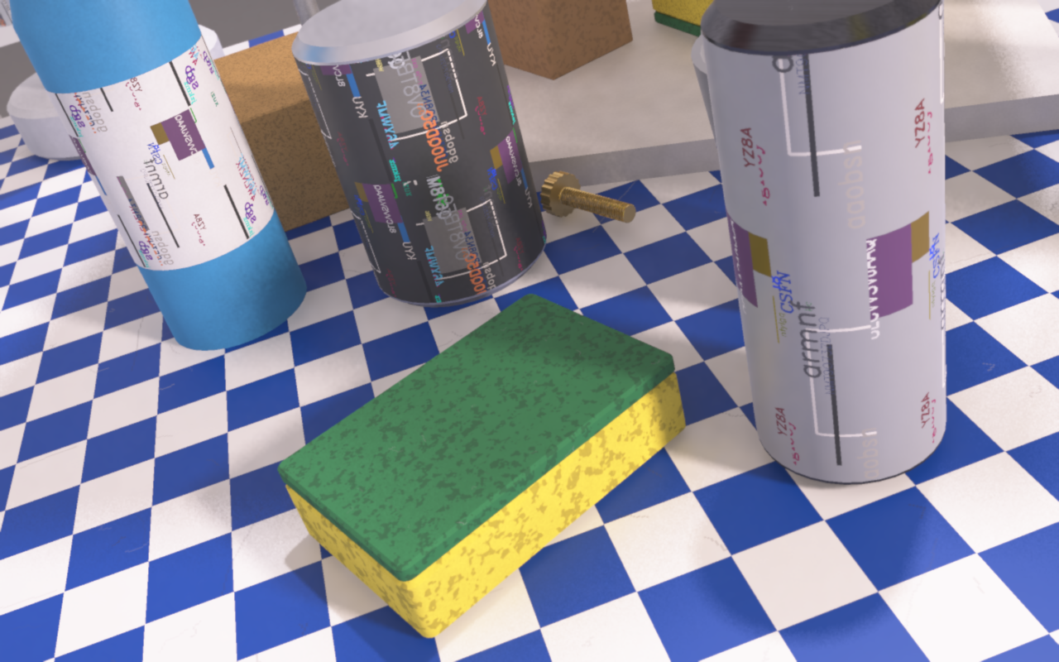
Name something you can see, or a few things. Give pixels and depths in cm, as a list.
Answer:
- can [424, 145]: 37.4 cm
- bolt [570, 199]: 44.4 cm

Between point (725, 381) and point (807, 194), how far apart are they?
4.47 inches

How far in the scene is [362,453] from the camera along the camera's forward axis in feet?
1.01

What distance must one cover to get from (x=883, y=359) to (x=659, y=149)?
215 millimetres

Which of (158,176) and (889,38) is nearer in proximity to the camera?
(889,38)

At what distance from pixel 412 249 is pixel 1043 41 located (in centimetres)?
28.7

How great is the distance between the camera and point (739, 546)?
0.933 feet

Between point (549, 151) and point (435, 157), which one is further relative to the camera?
point (549, 151)

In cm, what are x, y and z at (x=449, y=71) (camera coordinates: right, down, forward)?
(-2.8, -9.0, 36.5)

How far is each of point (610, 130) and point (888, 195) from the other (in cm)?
25.4

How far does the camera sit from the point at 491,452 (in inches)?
11.56

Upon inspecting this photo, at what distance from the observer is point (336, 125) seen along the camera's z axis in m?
0.38

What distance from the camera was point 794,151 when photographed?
9.18 inches

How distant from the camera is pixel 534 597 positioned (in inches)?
11.28

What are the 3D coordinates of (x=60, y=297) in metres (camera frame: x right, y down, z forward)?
(-0.225, -0.016, 0.505)

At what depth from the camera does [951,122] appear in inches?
16.84

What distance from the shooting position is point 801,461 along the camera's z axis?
0.29 metres

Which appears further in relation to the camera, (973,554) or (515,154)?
(515,154)
